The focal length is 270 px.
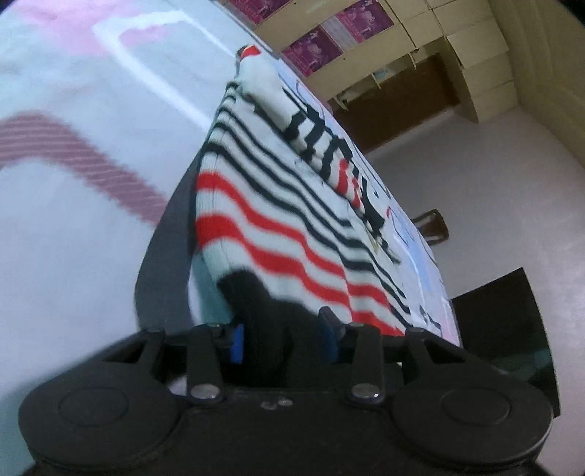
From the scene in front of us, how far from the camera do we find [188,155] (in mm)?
173

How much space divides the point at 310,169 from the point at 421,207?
280.3 cm

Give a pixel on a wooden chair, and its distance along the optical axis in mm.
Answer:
(435, 226), 2506 mm

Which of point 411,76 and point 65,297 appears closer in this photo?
point 65,297

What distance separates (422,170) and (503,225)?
4.021 feet

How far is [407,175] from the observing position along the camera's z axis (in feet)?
9.933

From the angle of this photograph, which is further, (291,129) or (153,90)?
(291,129)

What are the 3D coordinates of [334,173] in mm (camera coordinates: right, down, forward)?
(70, -111, 379)

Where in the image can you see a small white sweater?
[277, 205]

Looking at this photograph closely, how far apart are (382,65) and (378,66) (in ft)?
0.174

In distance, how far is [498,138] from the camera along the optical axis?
7.492ft

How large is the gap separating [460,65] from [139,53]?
126.37 inches

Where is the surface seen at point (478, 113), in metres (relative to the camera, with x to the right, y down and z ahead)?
(2.305, -1.651, 2.408)

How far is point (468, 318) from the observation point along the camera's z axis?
1.721 m

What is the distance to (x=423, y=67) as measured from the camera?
2412 millimetres

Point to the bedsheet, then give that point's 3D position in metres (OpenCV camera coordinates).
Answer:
[74,205], at (-0.093, -0.020, 0.094)

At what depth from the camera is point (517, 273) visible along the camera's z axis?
5.088 ft

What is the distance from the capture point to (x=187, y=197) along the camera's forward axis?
6.27 inches

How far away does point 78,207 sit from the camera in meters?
0.096

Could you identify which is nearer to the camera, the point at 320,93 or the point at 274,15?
the point at 274,15
